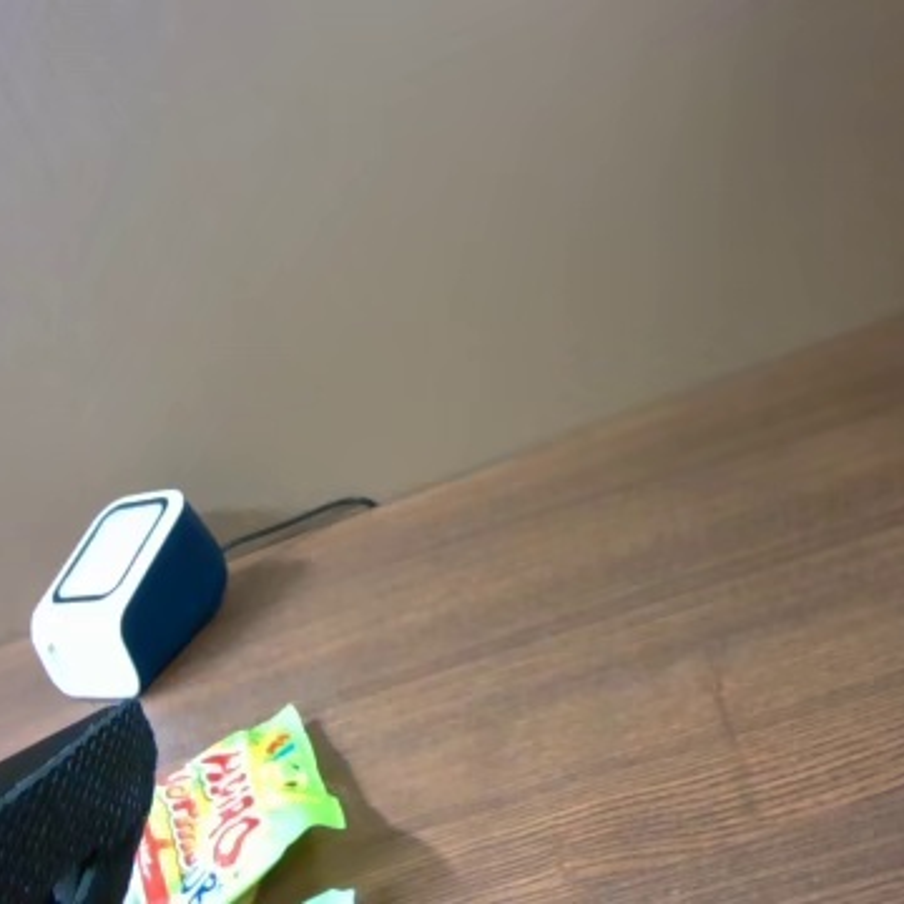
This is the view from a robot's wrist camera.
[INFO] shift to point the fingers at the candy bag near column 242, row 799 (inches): left: 5 and down: 8
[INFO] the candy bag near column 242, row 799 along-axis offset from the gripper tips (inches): 7
